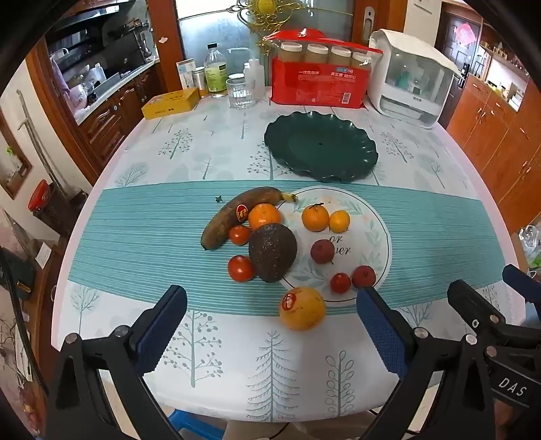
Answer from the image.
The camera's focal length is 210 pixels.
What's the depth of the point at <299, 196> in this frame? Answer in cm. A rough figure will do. ~35 centimetres
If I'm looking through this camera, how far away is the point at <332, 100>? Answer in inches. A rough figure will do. ~20 inches
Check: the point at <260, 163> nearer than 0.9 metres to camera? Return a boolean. true
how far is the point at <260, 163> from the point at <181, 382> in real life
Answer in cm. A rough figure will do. ~39 centimetres
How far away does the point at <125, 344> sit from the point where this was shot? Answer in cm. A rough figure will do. ~6 centimetres
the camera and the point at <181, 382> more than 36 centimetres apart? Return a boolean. false
